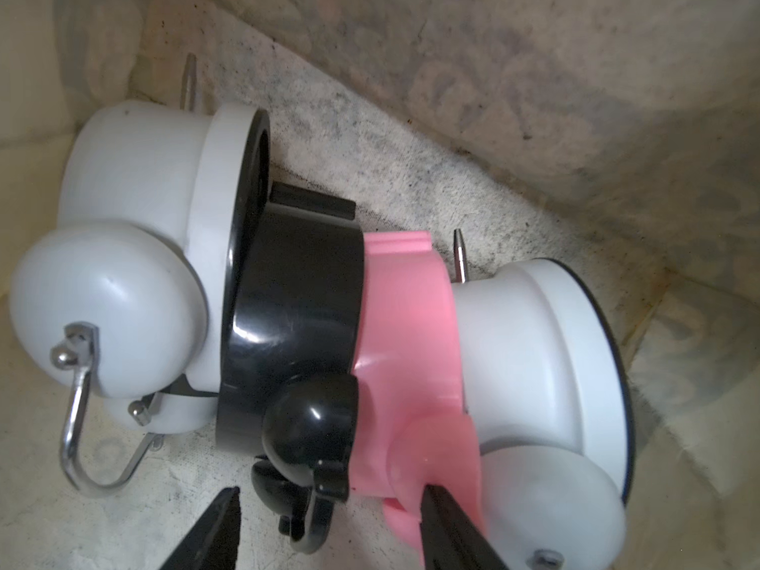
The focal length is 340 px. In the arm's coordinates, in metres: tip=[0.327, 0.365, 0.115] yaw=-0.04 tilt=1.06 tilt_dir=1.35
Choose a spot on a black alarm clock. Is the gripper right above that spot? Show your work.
Black alarm clock: at (297, 311)
Going straight down, the gripper lands at: (333, 497)
Error right in the image ~ -0.017 m
Error up in the image ~ 0.045 m
Image right, in the arm's axes = (cos(yaw), sin(yaw)) = (cos(-0.04), sin(-0.04)) = (0.999, -0.040)
Image up, in the arm's axes = (-sin(yaw), cos(yaw)) = (0.040, 0.999)
Move = error right * image right + error up * image up = -0.017 * (0.999, -0.040) + 0.045 * (0.040, 0.999) = (-0.015, 0.046) m
New position = tip + move = (0.327, 0.365) + (-0.015, 0.046) = (0.312, 0.411) m
Length of the move = sqrt((-0.015)**2 + 0.046**2) = 0.048 m
Lined up (within 0.02 m)? 0.048 >= 0.02, so no
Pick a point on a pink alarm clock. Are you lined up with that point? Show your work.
Pink alarm clock: at (408, 344)
Going straight down, the gripper lands at: (333, 497)
Error right in the image ~ 0.019 m
Error up in the image ~ 0.041 m
Image right, in the arm's axes = (cos(yaw), sin(yaw)) = (cos(-0.04), sin(-0.04)) = (0.999, -0.040)
Image up, in the arm's axes = (-sin(yaw), cos(yaw)) = (0.040, 0.999)
Move = error right * image right + error up * image up = 0.019 * (0.999, -0.040) + 0.041 * (0.040, 0.999) = (0.021, 0.040) m
New position = tip + move = (0.327, 0.365) + (0.021, 0.040) = (0.348, 0.405) m
Length of the move = sqrt(0.021**2 + 0.040**2) = 0.045 m
Lined up (within 0.02 m)? 0.045 >= 0.02, so no
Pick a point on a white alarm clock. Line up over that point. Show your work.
White alarm clock: at (147, 198)
Going straight down, the gripper lands at: (333, 497)
Error right in the image ~ -0.066 m
Error up in the image ~ 0.070 m
Image right, in the arm's axes = (cos(yaw), sin(yaw)) = (cos(-0.04), sin(-0.04)) = (0.999, -0.040)
Image up, in the arm's axes = (-sin(yaw), cos(yaw)) = (0.040, 0.999)
Move = error right * image right + error up * image up = -0.066 * (0.999, -0.040) + 0.070 * (0.040, 0.999) = (-0.063, 0.073) m
New position = tip + move = (0.327, 0.365) + (-0.063, 0.073) = (0.264, 0.438) m
Length of the move = sqrt((-0.063)**2 + 0.073**2) = 0.096 m
Already lined up (within 0.02 m)? 0.096 >= 0.02, so no
